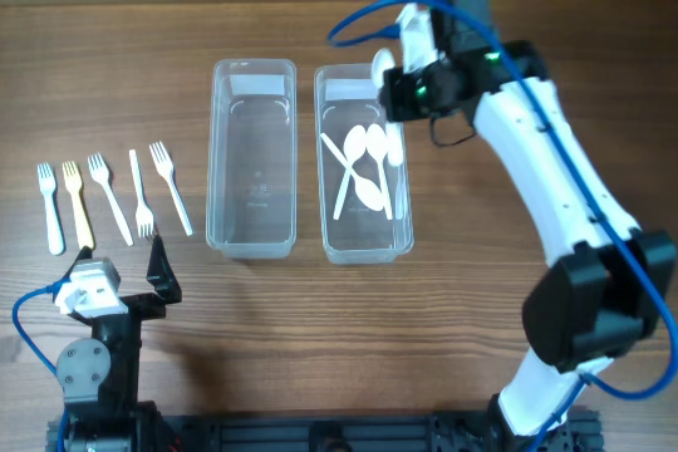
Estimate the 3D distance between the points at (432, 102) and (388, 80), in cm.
6.4
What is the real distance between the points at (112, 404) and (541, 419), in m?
0.468
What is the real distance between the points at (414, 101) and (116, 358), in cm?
45.6
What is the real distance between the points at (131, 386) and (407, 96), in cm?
47.9
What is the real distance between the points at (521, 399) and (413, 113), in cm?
36.1
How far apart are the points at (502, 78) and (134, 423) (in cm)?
52.6
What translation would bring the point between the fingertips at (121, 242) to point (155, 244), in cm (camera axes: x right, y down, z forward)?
5.1, 0.1, -2.4
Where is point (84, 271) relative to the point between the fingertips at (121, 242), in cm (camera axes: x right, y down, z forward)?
-4.8, 3.8, 0.0
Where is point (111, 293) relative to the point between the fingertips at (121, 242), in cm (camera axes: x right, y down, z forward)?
0.4, 6.0, -5.0
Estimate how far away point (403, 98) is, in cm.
71.4
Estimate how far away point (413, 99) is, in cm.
70.4
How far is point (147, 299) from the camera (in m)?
0.683
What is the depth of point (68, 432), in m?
0.636
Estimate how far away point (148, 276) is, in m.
0.689
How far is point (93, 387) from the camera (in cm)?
57.6
